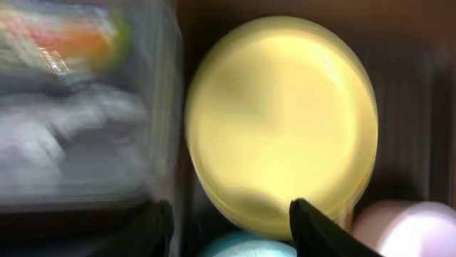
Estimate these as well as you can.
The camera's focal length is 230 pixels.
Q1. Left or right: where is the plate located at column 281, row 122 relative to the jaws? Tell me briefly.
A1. Right for the plate.

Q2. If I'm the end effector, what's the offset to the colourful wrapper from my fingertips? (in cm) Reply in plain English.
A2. 12.8 cm to the left, 5.8 cm up and 12.5 cm forward, relative to the hand.

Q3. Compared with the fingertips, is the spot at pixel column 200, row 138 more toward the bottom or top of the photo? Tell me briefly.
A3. The spot at pixel column 200, row 138 is closer to the top edge than the fingertips.

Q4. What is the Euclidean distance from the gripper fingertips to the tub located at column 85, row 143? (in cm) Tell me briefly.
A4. 14.9 cm from the fingertips.

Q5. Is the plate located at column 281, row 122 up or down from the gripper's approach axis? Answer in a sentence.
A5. To aim directly at the plate located at column 281, row 122, the end effector must shift, in its own frame, down.

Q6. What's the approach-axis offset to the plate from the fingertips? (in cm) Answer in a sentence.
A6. That'd be 13.3 cm.

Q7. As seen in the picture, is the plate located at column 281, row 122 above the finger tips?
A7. Yes.

